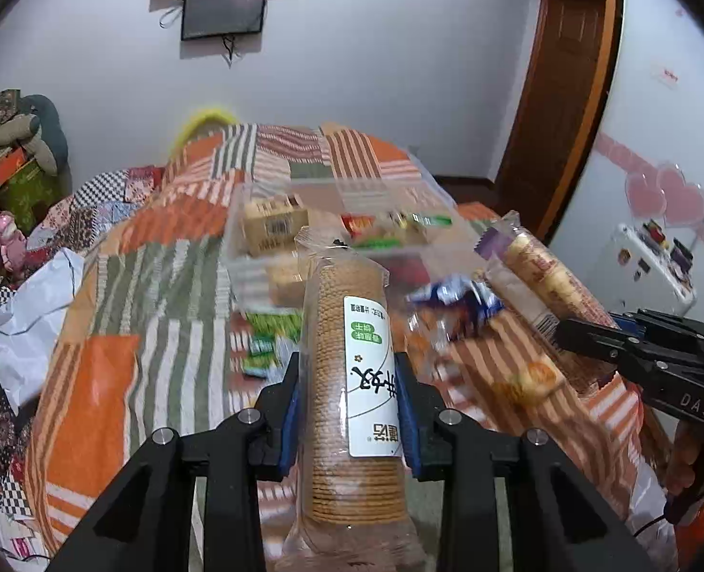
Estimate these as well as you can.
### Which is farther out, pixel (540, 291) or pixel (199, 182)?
pixel (199, 182)

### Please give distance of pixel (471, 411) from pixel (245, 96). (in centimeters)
159.1

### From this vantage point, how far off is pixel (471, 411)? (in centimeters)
20.8

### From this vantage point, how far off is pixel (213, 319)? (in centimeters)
26.8

